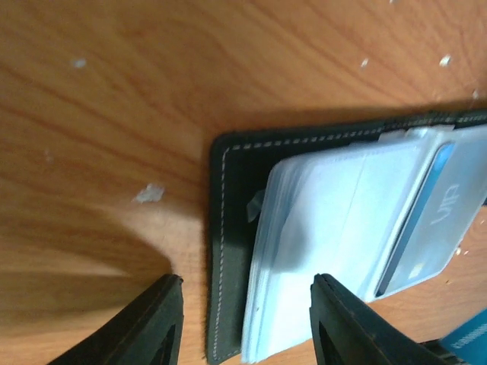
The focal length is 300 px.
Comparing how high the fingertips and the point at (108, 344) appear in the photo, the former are higher.
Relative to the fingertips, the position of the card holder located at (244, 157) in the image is higher.
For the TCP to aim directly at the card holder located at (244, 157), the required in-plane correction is 0 centimetres left and 4 centimetres up.
